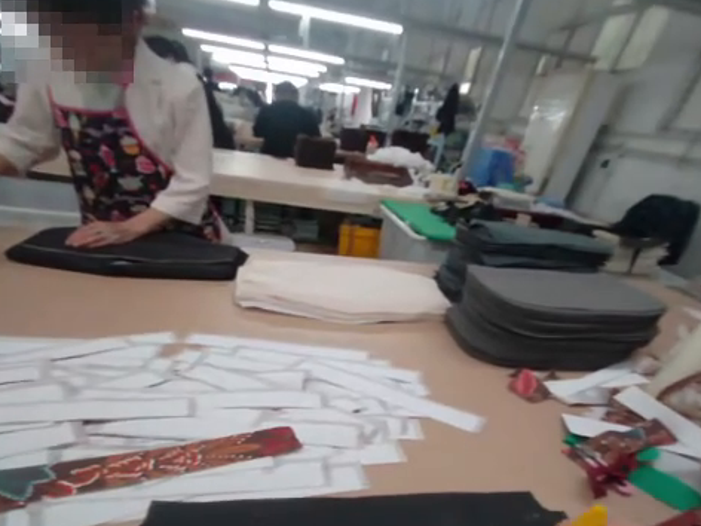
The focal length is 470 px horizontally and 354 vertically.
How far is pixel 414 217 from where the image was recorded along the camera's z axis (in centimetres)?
219.6

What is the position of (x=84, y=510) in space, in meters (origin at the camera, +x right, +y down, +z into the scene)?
(-0.228, 0.270, 0.341)

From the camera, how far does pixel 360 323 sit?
0.819m

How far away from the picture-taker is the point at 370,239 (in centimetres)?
275.7

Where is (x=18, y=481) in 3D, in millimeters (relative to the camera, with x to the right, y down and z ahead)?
(-288, 242, 360)

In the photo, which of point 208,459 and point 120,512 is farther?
point 208,459

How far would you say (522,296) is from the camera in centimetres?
73.1

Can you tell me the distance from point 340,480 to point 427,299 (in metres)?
0.586

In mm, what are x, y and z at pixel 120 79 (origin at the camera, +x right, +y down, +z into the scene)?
(-416, -416, 1054)

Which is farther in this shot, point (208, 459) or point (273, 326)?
point (273, 326)

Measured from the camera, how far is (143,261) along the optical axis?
0.965m

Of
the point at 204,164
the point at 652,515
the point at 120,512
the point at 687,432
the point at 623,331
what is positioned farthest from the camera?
the point at 204,164

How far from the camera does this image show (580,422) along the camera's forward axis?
1.822 ft

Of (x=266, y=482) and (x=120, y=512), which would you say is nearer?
(x=120, y=512)

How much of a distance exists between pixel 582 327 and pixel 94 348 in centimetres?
70.7

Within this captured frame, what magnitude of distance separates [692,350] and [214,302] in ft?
2.509

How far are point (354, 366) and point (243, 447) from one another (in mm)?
249

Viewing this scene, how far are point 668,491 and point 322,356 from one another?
497 millimetres

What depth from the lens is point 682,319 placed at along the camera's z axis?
1.015 metres

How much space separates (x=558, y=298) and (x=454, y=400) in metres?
0.291

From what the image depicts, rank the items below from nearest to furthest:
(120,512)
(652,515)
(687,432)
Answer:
(120,512), (652,515), (687,432)

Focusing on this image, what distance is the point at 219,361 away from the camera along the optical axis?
641mm

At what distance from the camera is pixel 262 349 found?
27.31 inches
